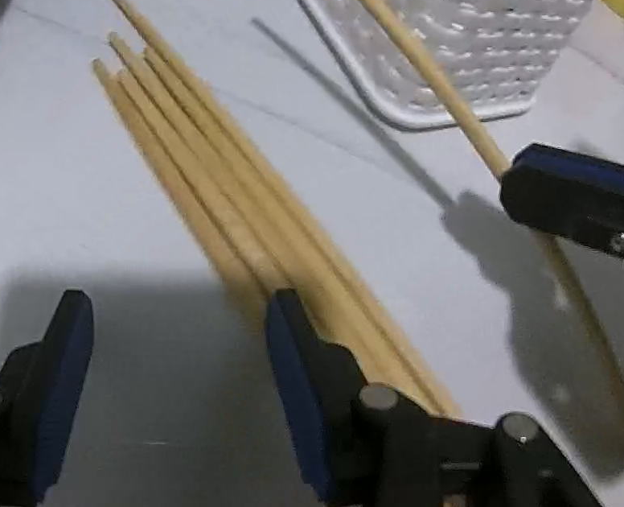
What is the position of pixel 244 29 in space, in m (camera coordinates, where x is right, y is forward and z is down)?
(-0.026, 0.196, -0.096)

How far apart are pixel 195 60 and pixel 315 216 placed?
80 mm

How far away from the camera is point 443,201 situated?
0.180 m

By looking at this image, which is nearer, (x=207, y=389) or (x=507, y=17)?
(x=207, y=389)

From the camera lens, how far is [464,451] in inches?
3.22

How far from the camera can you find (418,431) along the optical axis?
7.9cm

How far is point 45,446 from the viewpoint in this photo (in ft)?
0.229

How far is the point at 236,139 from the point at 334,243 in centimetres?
4.8

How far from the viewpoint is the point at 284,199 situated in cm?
15.5

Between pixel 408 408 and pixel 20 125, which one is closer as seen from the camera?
pixel 408 408

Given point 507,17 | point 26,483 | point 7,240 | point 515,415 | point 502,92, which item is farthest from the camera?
point 502,92

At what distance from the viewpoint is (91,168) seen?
14.5 cm

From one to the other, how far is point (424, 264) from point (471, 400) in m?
0.048

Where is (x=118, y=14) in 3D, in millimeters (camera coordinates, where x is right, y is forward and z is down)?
(-80, 182, -102)

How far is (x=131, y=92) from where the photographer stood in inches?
6.29

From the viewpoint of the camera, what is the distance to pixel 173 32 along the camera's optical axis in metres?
0.184

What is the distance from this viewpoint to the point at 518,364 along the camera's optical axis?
158 mm

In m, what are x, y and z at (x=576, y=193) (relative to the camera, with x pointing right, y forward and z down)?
(0.074, 0.122, -0.013)

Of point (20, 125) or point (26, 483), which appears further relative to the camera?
point (20, 125)

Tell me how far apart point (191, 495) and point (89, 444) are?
29mm

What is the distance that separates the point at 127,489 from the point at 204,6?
0.193 m

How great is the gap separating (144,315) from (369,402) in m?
0.073

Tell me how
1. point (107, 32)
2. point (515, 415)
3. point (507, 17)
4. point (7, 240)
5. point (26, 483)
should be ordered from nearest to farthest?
point (26, 483), point (515, 415), point (7, 240), point (507, 17), point (107, 32)
